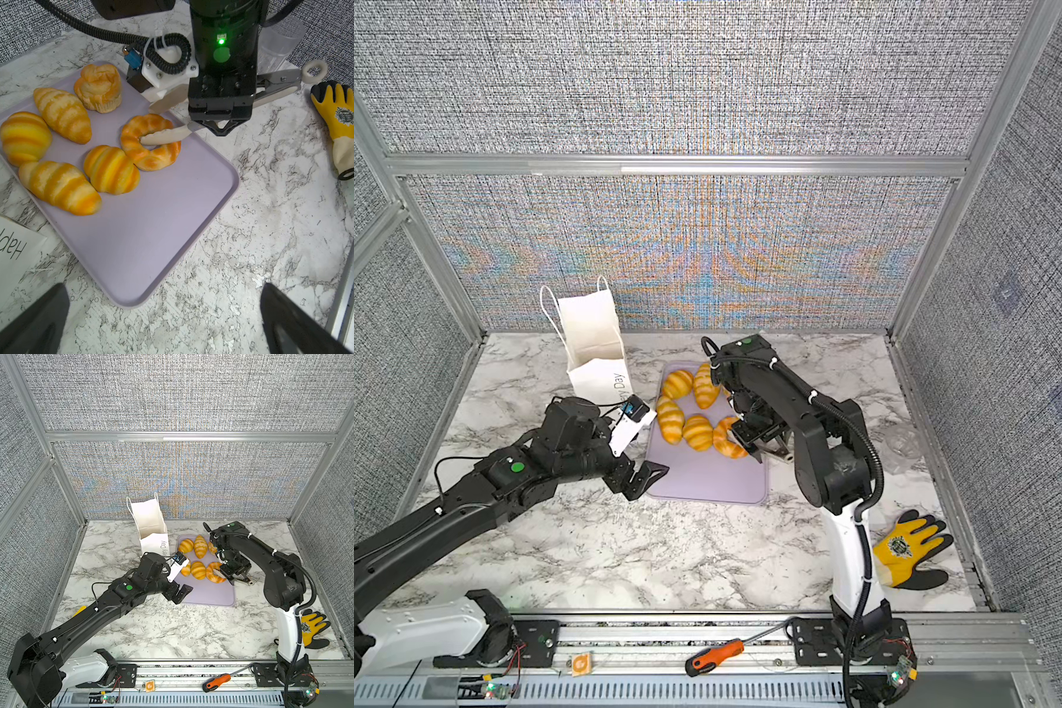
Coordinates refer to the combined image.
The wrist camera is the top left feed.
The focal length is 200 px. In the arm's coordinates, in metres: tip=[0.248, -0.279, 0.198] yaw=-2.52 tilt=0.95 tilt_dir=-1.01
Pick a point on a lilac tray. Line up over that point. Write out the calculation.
Lilac tray: at (131, 239)
Going straight down, the gripper lands at: (147, 292)
Offset right in the picture ≈ -0.026 m
Offset up in the picture ≈ 0.065 m
Picture right, in the arm's axes = (cos(yaw), sin(yaw)) = (cos(-2.52), sin(-2.52)) = (-0.813, -0.582)
Picture up, in the arm's axes = (-sin(yaw), cos(yaw)) = (0.582, -0.813)
Move = offset right × picture right + offset up × picture up = -0.026 × (-0.813, -0.582) + 0.065 × (0.582, -0.813) = (0.059, -0.038) m
New position = tip + move = (0.248, -0.279) + (0.059, -0.038) = (0.307, -0.317) m
Distance to move = √(0.059² + (-0.038)²) = 0.070 m
Already lined up (within 0.02 m)? 0.070 ≥ 0.02, so no
